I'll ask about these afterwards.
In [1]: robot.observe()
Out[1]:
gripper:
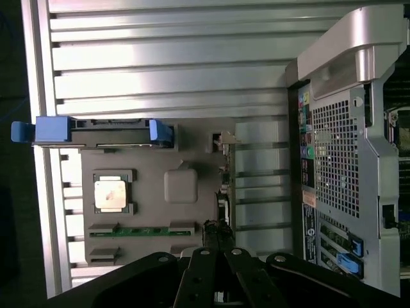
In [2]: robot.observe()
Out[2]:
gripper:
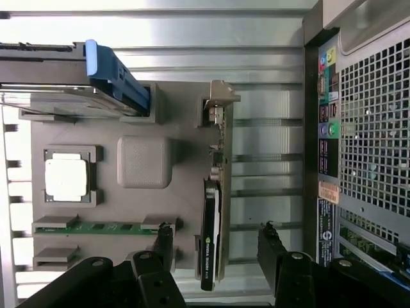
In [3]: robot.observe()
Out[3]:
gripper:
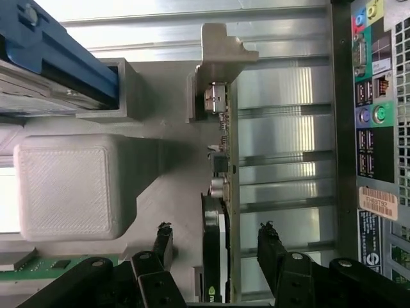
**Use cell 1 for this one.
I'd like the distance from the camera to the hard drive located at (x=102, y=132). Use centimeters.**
20.7

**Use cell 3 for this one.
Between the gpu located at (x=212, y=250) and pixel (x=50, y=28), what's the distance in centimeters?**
12.0

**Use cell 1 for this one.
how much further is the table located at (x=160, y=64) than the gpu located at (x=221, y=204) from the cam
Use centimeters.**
6.9

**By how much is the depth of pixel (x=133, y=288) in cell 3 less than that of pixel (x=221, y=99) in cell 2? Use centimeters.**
6.3

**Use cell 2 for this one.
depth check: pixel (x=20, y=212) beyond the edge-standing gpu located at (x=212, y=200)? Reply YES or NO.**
YES.

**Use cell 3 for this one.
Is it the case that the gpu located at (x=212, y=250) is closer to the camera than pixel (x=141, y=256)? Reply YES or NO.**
NO.

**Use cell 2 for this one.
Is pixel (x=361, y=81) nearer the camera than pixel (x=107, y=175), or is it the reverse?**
pixel (x=361, y=81)

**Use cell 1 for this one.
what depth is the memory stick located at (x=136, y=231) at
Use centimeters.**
34.8

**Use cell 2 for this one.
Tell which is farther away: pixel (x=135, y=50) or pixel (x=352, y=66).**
pixel (x=135, y=50)

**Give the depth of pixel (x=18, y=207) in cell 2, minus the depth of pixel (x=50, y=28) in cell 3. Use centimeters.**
19.4

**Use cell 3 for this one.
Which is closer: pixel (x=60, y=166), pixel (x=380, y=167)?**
pixel (x=60, y=166)

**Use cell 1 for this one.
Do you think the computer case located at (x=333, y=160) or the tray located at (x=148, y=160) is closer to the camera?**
computer case

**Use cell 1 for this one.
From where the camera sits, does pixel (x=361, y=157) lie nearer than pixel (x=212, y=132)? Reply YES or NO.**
YES.

